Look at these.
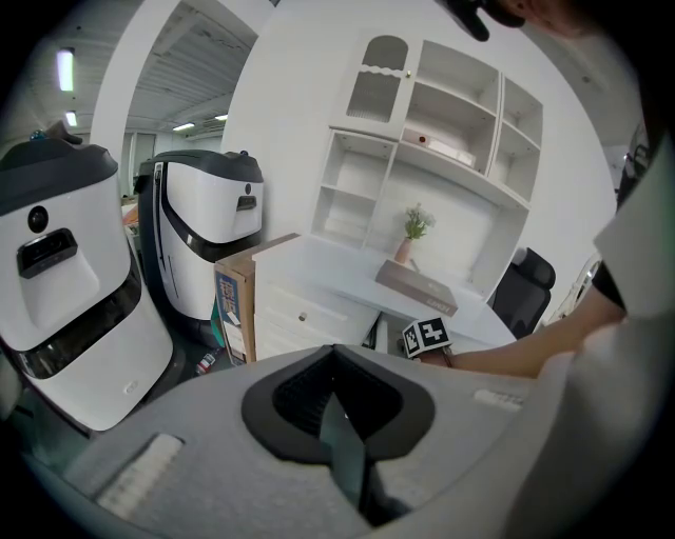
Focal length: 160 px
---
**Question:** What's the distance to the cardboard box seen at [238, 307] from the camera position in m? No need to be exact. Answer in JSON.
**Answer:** {"value_m": 0.53}

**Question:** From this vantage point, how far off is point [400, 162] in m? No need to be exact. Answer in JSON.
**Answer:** {"value_m": 0.76}

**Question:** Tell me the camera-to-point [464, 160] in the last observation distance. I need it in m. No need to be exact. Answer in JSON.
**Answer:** {"value_m": 0.47}

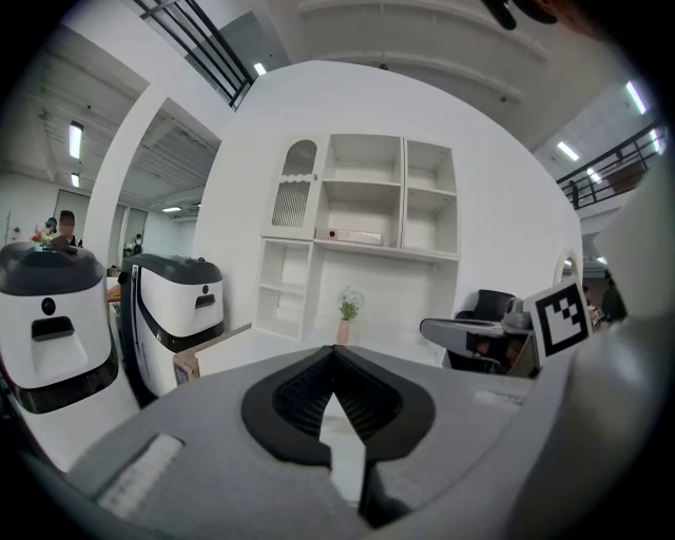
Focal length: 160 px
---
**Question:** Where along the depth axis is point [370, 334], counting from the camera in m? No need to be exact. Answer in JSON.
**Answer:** {"value_m": 0.94}

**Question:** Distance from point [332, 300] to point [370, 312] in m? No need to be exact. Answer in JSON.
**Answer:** {"value_m": 0.25}

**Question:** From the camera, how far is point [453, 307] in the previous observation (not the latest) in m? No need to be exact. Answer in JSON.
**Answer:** {"value_m": 0.41}

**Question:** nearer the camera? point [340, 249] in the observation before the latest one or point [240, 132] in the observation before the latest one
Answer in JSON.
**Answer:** {"value": "point [340, 249] in the observation before the latest one"}

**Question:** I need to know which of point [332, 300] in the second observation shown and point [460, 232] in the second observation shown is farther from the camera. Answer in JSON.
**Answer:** {"value": "point [332, 300] in the second observation shown"}

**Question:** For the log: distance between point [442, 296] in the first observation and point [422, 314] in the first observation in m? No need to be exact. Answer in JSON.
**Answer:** {"value_m": 0.13}

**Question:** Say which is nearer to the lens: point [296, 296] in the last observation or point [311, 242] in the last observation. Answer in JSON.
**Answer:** {"value": "point [311, 242] in the last observation"}

